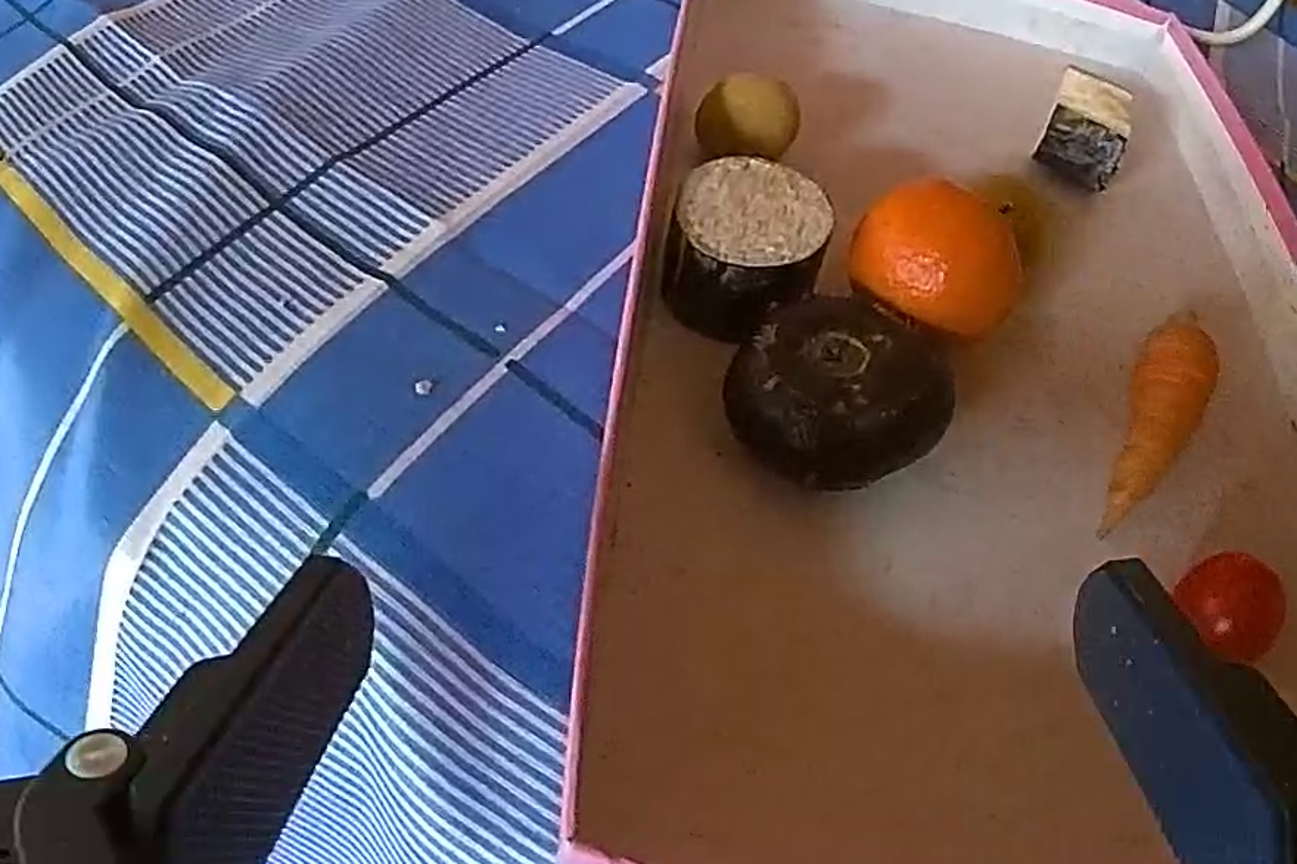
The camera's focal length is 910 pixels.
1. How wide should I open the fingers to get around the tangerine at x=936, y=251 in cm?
3.8 cm
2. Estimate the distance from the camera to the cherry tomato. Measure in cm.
15.2 cm
